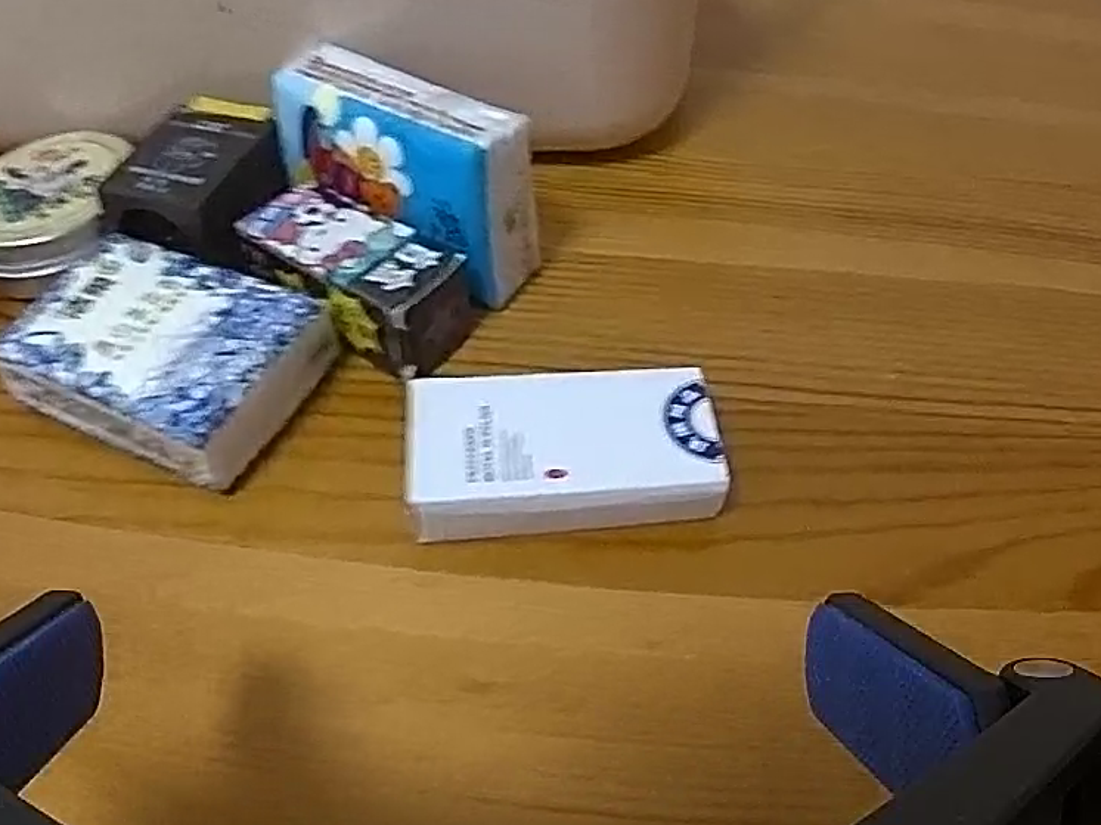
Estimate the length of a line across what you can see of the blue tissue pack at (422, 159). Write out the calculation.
Physical size ≈ 7.4 cm
Edges: (282, 67), (539, 236)
Apparent size = √((539 - 282)² + (236 - 67)²) = 308 px
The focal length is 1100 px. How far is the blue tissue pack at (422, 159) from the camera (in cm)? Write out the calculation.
Depth = focal length × physical size / apparent size = 1100 × 7.4 / 308 = 26.4 cm
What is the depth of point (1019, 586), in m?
0.195
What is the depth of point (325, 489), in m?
0.225
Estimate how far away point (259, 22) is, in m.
0.269
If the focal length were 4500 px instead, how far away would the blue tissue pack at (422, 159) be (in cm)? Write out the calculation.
Depth = focal length × physical size / apparent size = 4500 × 7.4 / 308 = 108.1 cm
